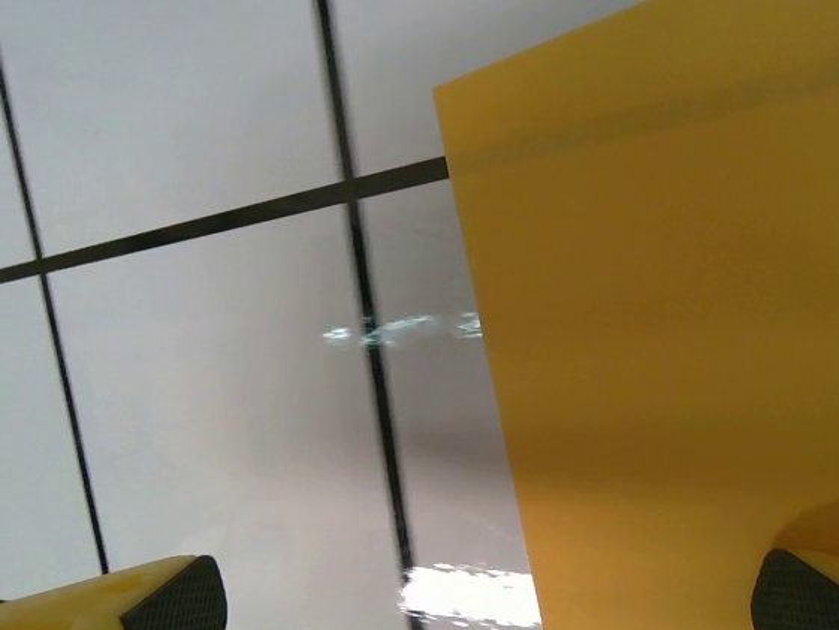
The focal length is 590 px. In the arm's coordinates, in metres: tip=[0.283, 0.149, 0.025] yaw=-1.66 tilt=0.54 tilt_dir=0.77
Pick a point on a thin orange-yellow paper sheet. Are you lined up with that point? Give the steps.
Thin orange-yellow paper sheet: pixel (706, 190)
Where the gripper would land: (527, 543)
Error right in the picture ≈ 0.030 m
Error up in the picture ≈ 0.060 m
Picture right, in the arm's axes = (cos(yaw), sin(yaw)) = (cos(-1.66), sin(-1.66)) = (-0.089, -0.996)
Picture up, in the arm's axes = (-sin(yaw), cos(yaw)) = (0.996, -0.089)
Move = error right × picture right + error up × picture up = 0.030 × (-0.089, -0.996) + 0.060 × (0.996, -0.089) = (0.057, -0.035) m
Target = tip + move = (0.283, 0.149) + (0.057, -0.035) = (0.340, 0.114) m
Distance to move = √(0.057² + (-0.035)²) = 0.067 m
Lined up (within 0.02 m)? 0.067 ≥ 0.02, so no
